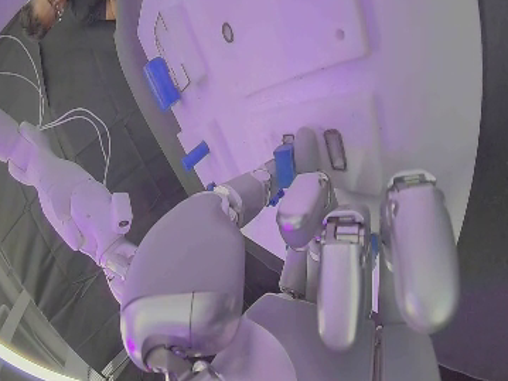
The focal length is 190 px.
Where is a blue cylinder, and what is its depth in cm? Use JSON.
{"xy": [160, 82], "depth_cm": 22.1}
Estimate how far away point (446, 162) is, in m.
0.073
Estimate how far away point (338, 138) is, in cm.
10.6
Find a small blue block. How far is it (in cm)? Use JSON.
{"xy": [283, 153], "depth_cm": 11.9}
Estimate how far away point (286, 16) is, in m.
0.085
